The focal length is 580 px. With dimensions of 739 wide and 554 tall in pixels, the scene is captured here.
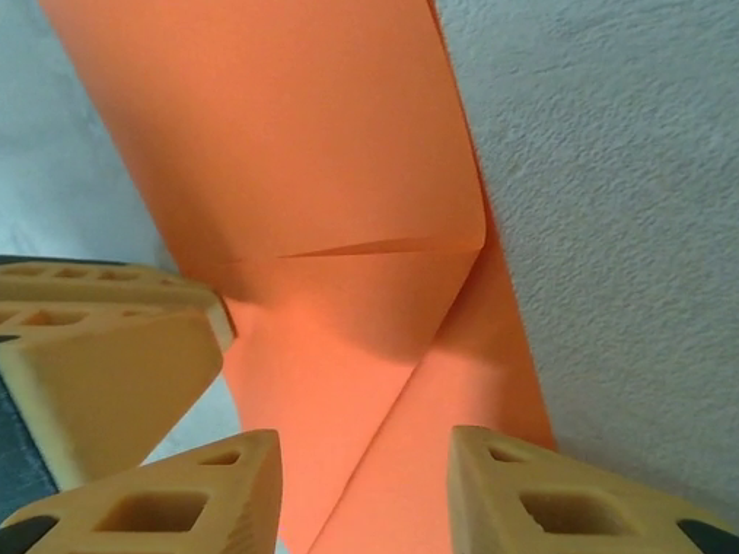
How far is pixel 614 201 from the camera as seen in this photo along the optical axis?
0.223 feet

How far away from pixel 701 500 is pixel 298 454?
97 millimetres

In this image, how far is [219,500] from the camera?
0.069 meters

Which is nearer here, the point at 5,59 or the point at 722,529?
the point at 722,529

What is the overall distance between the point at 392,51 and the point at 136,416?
8.0 cm

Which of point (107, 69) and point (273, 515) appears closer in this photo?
point (273, 515)

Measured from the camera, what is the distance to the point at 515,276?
0.082 m

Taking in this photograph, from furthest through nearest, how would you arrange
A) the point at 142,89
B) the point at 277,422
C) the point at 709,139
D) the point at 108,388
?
the point at 277,422, the point at 142,89, the point at 108,388, the point at 709,139

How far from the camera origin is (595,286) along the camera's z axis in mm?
74

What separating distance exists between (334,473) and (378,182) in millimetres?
80

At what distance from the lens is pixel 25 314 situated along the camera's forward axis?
112 millimetres

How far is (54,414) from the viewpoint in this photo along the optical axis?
0.097 metres

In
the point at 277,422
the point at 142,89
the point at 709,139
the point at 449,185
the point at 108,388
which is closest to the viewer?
the point at 709,139

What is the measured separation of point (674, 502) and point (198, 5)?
0.351 ft

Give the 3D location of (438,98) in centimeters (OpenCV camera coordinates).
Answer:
(0.9, -2.4, 7.8)

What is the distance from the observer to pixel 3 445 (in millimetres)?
97

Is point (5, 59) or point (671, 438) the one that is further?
point (5, 59)

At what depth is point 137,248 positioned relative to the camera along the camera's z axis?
6.47 inches

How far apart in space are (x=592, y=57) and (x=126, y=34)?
10.2cm

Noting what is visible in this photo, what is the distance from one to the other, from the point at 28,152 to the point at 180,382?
0.126 meters

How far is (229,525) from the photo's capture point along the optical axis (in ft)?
0.212

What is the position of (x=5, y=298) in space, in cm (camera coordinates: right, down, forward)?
(-8.6, 0.5, 13.4)

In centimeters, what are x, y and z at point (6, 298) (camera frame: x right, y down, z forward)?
(-8.6, 0.5, 13.4)
